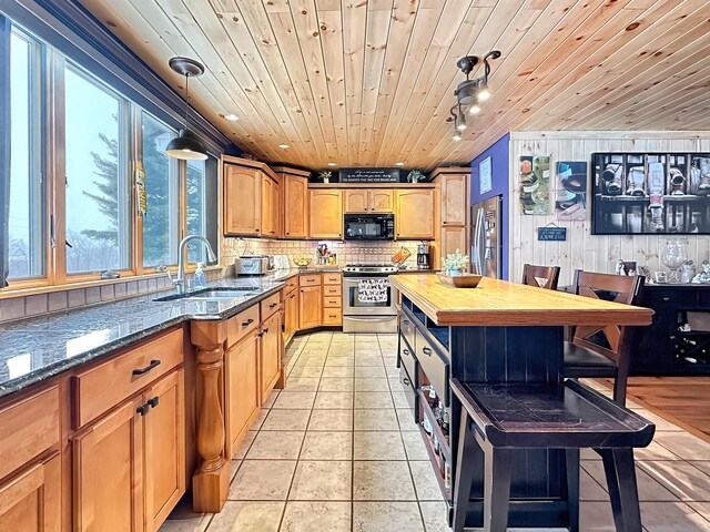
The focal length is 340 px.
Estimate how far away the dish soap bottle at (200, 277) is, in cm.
257.6
